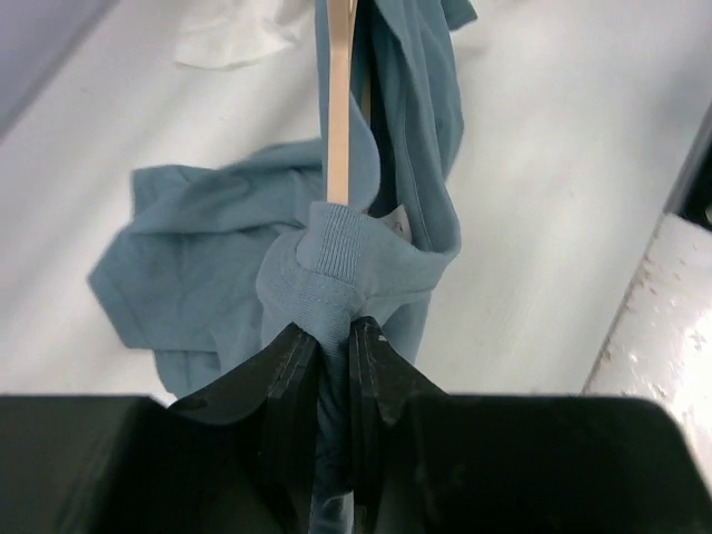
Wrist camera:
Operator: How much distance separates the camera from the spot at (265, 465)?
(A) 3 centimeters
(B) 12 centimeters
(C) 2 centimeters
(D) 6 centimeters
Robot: (D) 6 centimeters
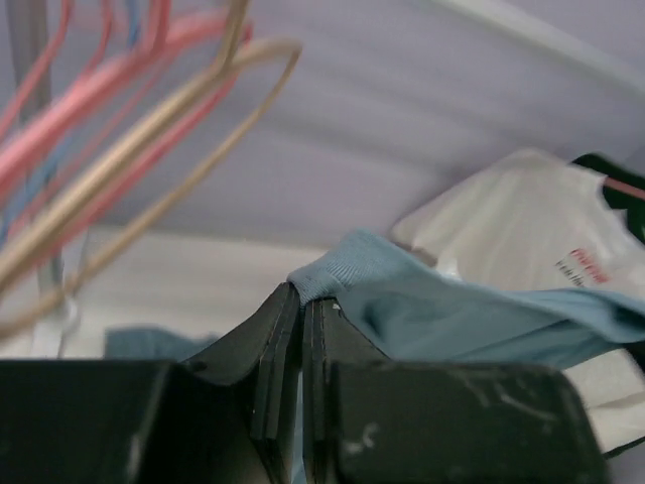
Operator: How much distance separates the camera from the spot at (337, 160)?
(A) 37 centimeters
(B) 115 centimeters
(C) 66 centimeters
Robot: (C) 66 centimeters
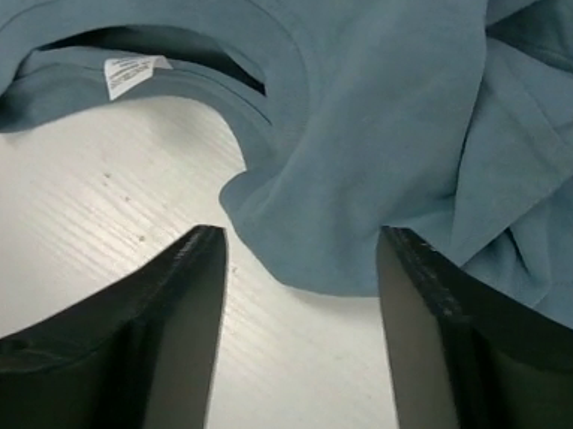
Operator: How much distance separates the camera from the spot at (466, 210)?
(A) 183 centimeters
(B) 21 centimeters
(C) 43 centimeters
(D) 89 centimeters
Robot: (B) 21 centimeters
